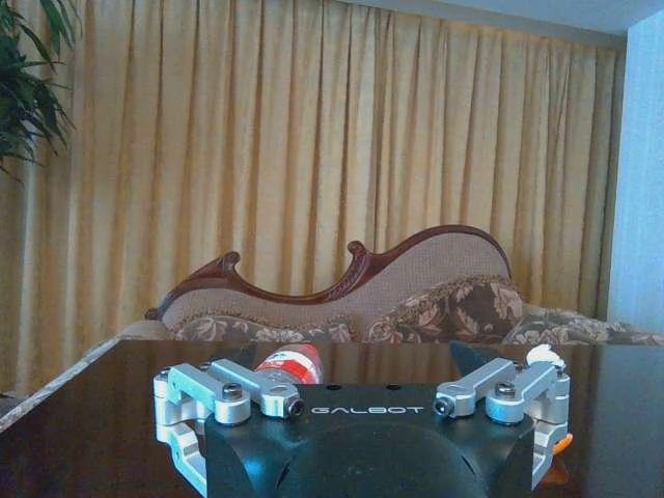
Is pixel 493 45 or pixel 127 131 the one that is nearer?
pixel 127 131

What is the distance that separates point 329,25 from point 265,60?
0.433 metres

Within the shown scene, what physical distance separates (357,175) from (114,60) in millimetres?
1428

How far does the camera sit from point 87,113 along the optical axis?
211.8 centimetres

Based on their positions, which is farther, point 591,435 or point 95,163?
point 95,163

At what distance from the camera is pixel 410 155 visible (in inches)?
99.27

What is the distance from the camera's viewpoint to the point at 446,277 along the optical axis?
1.879 m

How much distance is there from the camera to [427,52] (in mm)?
2503

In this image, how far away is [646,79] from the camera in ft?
7.062

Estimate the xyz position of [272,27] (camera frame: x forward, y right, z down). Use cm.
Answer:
(228.2, -34.2, -127.8)

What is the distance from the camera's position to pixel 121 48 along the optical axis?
2.137 metres

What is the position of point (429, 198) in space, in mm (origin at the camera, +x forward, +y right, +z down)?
(2526, 591, -346)

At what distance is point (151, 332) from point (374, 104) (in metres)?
1.711

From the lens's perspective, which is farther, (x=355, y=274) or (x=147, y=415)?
(x=355, y=274)

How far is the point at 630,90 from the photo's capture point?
7.357 feet

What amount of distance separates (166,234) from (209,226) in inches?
9.18

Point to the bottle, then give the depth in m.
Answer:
(292, 365), 0.372 m

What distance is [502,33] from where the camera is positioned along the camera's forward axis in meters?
2.582
